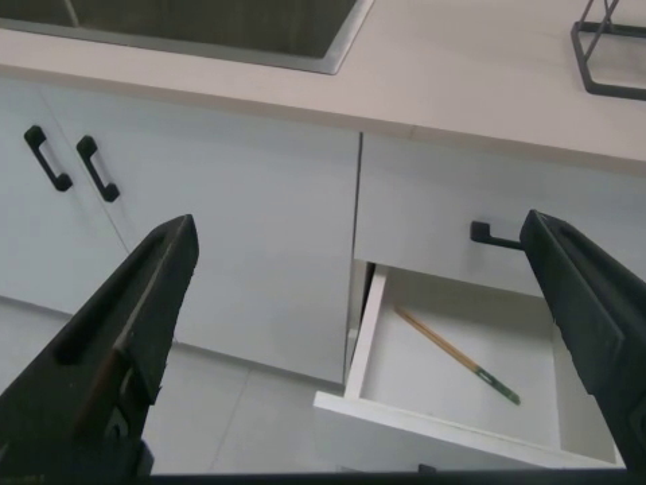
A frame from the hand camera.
- How much distance lies between the spot at [7, 127] and the spot at [350, 225], point to point? In metres, please. Return JSON.
- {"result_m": 0.491}
- How much distance lies between the spot at [590, 66] and the spot at [109, 354], point to point? In metres, please. Return JSON.
- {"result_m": 0.554}
- How much distance lies between the spot at [265, 383] and the spot at [314, 70], point to point? In metres, please. Return JSON.
- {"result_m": 0.707}
- In terms of depth, which comes first from the camera: the spot at [14, 317] or the spot at [109, 354]? Return JSON.
- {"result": "spot at [109, 354]"}
- Which has the larger depth value, the spot at [7, 127] or the spot at [265, 383]? Return JSON.
- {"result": "spot at [265, 383]"}
- closer one? the spot at [314, 70] / the spot at [350, 225]
Return JSON.
- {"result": "spot at [314, 70]"}
- So is the spot at [590, 66] further from the camera than 1 m, would you say? Return JSON.
- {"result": false}
